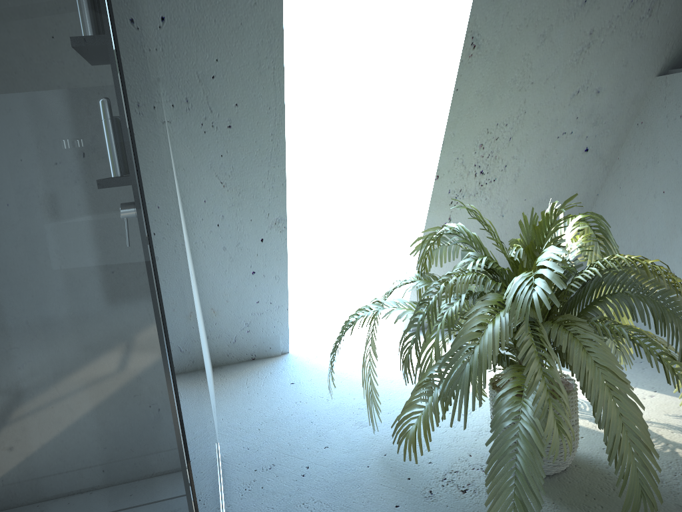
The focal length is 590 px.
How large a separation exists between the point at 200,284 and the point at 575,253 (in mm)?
1608

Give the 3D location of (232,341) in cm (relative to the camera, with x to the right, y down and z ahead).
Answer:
(-56, 44, 306)

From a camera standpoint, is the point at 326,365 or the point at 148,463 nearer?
the point at 148,463

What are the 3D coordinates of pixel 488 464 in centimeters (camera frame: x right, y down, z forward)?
(35, 49, 139)

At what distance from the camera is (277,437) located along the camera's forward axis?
2314 mm

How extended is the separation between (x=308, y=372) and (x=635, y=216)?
5.66ft

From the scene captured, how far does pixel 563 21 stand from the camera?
220cm

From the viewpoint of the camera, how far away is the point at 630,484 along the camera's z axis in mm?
1438

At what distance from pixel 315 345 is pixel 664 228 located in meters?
1.84

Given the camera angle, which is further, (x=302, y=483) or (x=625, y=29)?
(x=625, y=29)

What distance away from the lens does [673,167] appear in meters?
2.49

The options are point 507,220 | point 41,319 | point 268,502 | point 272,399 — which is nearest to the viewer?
point 41,319

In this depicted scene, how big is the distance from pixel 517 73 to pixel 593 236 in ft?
2.45

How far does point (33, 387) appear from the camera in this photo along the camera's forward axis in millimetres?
732

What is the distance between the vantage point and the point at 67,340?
0.76 metres

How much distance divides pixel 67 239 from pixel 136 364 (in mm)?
200

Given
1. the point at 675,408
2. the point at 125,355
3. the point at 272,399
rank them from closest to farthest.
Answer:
the point at 125,355 → the point at 675,408 → the point at 272,399

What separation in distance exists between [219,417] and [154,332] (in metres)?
1.81

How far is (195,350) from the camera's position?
1619mm

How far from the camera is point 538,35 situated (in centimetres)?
221

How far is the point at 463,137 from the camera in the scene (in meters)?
2.47

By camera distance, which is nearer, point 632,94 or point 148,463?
point 148,463

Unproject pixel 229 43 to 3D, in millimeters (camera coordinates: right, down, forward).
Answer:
(-364, -693, 1925)
